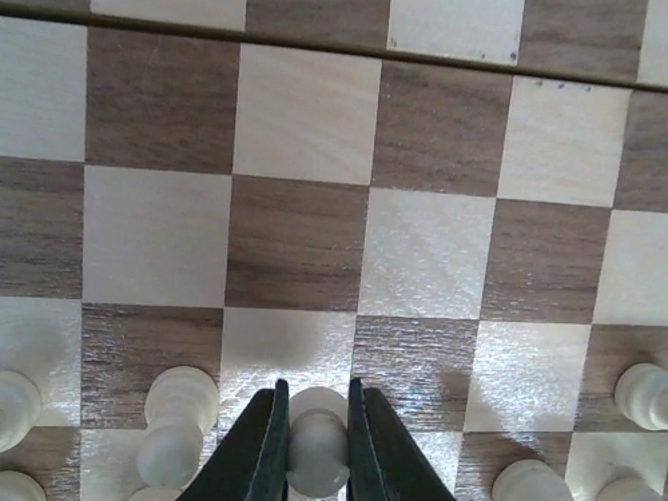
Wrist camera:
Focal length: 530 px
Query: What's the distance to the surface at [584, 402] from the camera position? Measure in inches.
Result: 5.5 inches
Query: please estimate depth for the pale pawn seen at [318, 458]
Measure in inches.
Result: 3.3 inches
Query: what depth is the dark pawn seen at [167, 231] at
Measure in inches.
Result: dark pawn not visible
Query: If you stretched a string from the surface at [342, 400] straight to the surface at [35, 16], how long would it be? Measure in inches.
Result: 3.8 inches
